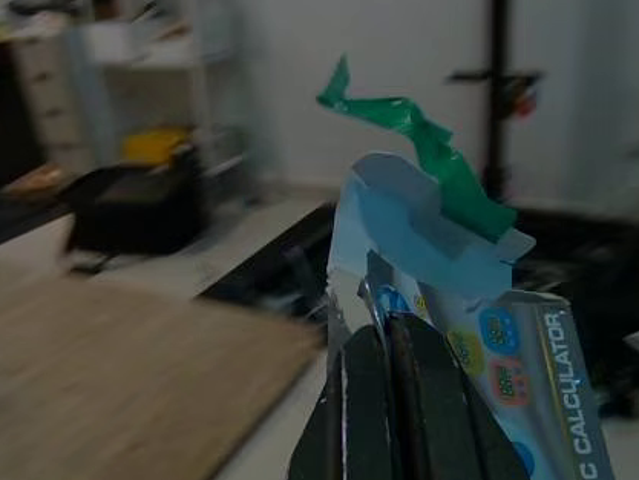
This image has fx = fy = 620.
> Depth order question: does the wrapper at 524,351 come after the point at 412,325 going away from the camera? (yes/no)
Yes
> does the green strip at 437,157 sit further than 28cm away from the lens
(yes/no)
No
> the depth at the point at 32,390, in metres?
0.361m
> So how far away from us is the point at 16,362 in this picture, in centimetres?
38.7cm
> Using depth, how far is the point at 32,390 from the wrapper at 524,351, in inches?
12.3in
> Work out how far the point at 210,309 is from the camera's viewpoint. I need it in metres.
0.421m
